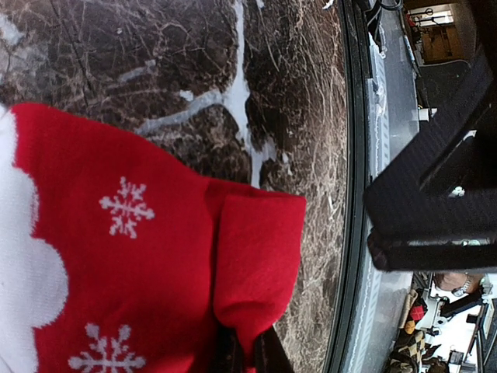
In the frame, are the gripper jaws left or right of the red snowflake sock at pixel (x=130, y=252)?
right

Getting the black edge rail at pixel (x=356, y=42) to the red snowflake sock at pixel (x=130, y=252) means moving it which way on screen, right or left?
left

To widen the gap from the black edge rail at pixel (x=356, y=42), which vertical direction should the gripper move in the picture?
down

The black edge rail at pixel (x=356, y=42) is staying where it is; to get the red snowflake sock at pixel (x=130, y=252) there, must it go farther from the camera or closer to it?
farther

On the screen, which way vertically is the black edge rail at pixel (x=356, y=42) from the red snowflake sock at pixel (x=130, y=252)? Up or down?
up

